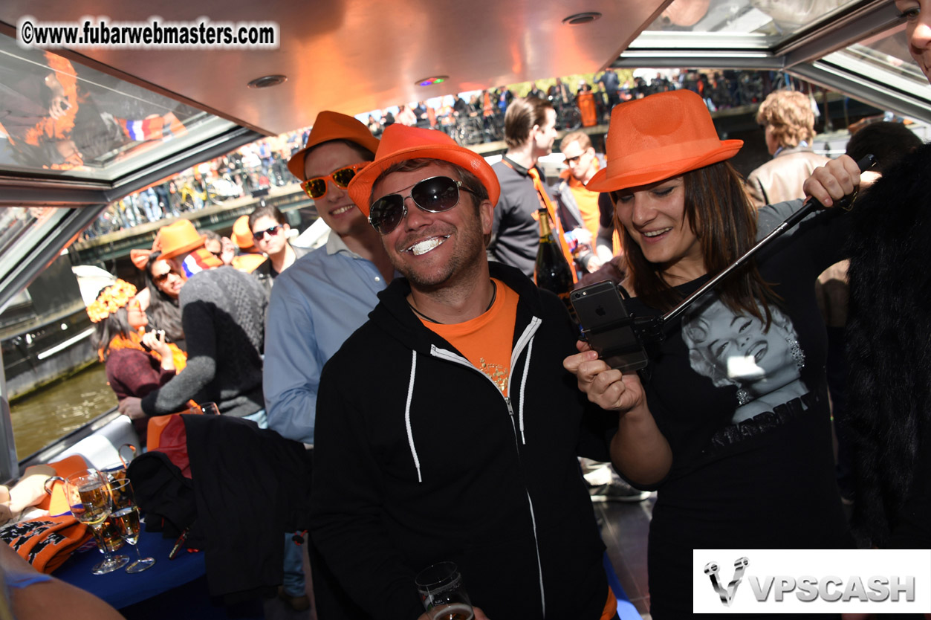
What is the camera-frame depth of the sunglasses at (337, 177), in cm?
162.8
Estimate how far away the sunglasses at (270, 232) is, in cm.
358.1
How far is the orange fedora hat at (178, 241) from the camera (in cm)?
350.0
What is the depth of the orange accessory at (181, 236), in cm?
350.0
